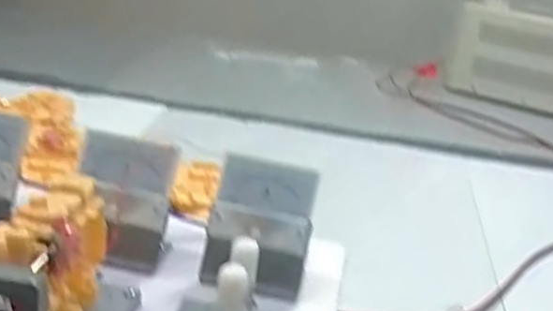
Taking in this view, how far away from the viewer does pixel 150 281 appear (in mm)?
450

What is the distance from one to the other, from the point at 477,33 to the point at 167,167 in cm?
76.0

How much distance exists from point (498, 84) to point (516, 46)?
6.5 centimetres

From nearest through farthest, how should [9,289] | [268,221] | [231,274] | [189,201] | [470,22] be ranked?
[9,289] < [231,274] < [268,221] < [189,201] < [470,22]

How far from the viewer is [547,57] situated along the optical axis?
108.2 cm

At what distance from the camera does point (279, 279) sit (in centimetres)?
44.1

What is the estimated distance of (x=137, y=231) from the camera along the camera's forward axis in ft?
1.477

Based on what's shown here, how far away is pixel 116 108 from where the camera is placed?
872 mm

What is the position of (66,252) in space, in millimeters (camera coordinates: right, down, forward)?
(-98, 45, 341)

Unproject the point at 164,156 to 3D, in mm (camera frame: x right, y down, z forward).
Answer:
(-70, 1, 452)

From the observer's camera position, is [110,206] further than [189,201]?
No

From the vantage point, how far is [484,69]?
1.105 meters

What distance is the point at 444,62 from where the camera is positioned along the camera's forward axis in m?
1.137

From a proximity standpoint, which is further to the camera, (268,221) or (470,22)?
(470,22)

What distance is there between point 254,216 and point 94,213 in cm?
10.4

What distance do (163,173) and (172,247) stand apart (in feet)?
0.182

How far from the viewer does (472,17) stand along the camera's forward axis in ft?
3.581

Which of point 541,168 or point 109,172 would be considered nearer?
point 109,172

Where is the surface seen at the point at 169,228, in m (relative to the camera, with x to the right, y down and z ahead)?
(-0.070, 0.047, 0.475)

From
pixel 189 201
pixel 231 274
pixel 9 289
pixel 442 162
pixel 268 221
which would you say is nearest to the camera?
pixel 9 289

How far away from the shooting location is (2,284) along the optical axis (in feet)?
0.962

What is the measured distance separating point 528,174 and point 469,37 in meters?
0.307

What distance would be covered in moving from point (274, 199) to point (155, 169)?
7.7 cm
